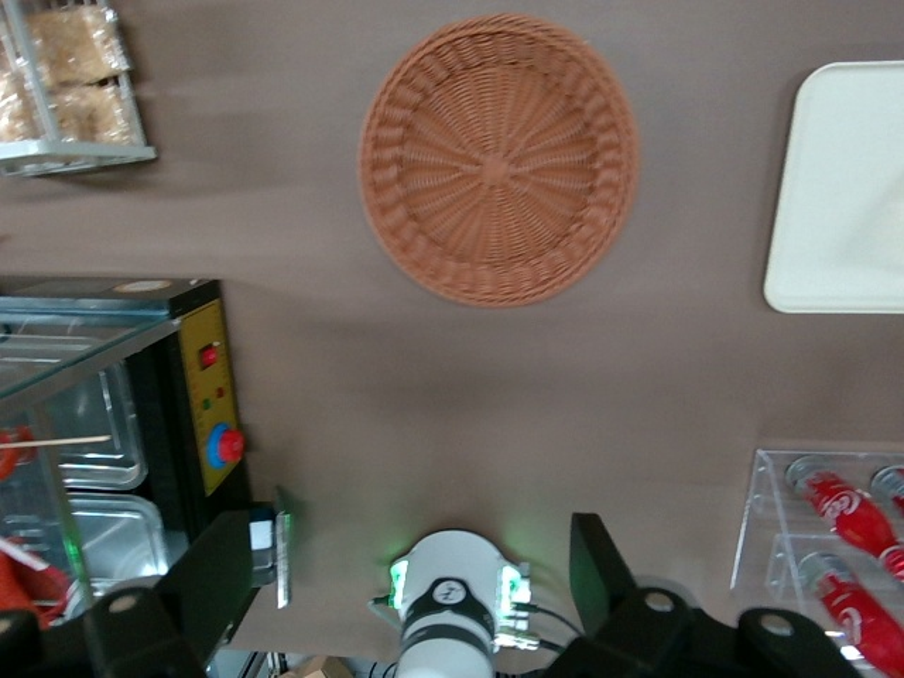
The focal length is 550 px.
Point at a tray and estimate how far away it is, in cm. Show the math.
Location: (846, 199)
Edge pixels: (833, 64), (833, 312)
Span in the image = 312 - 64 = 248 px
Real span ≈ 27.0 cm
Distance = focal length * real span / span in the image = 550 * 27.0 / 248 = 59.9 cm
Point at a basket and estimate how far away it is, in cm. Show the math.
Location: (497, 158)
Edge pixels: (396, 263), (600, 60)
Span in the image = sqrt((600 - 396)^2 + (263 - 60)^2) = 288 px
Real span ≈ 29.5 cm
Distance = focal length * real span / span in the image = 550 * 29.5 / 288 = 56.3 cm
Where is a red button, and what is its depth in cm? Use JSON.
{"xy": [232, 447], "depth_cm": 71.3}
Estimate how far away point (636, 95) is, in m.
0.590
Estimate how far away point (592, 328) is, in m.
0.677
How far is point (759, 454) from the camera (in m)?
0.709
